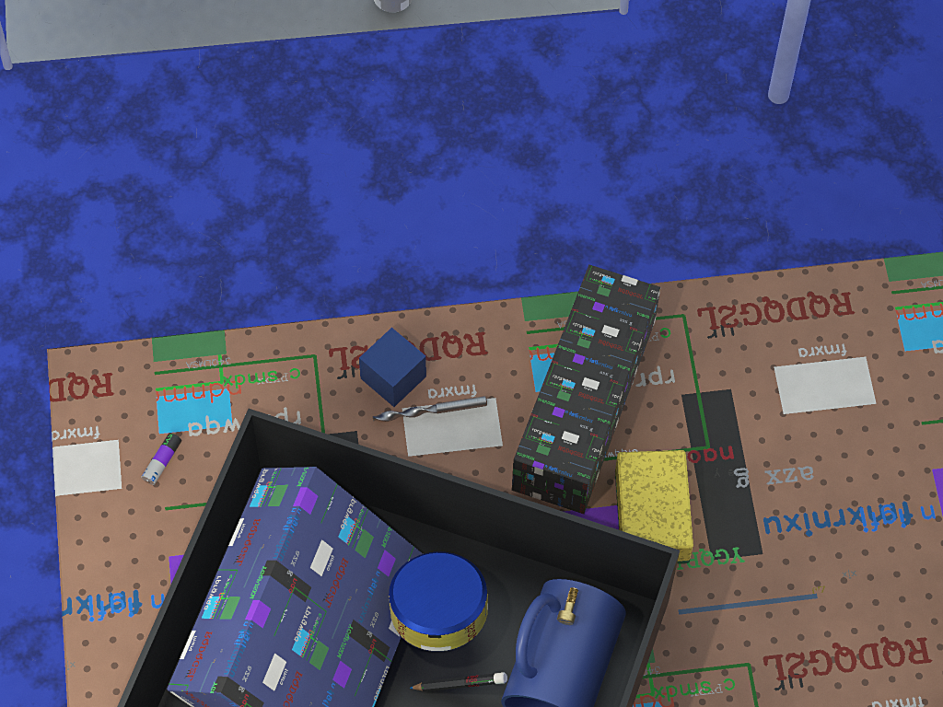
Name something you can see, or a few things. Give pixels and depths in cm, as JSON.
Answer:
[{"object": "battery", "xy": [161, 458], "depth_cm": 230.4}]

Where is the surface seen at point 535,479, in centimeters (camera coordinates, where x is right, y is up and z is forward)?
(5.8, -11.4, 226.6)

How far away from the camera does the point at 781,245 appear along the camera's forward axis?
319.0 cm

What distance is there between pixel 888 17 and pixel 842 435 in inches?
45.70

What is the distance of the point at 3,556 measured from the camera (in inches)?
117.72

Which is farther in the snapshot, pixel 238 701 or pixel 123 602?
pixel 123 602

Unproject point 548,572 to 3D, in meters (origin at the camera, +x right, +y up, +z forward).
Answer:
(0.070, -0.198, 2.269)

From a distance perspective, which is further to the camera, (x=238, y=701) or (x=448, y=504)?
(x=448, y=504)

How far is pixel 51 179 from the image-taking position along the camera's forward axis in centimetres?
322.6

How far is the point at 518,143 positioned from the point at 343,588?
1.219 m

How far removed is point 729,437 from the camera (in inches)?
91.89

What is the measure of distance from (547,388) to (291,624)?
0.345m

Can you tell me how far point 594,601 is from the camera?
2176 millimetres

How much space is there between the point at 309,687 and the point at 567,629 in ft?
0.754

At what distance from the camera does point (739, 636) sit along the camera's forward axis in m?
2.246

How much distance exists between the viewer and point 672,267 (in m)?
3.175

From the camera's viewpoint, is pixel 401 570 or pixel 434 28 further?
pixel 434 28

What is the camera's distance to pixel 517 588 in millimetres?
2261
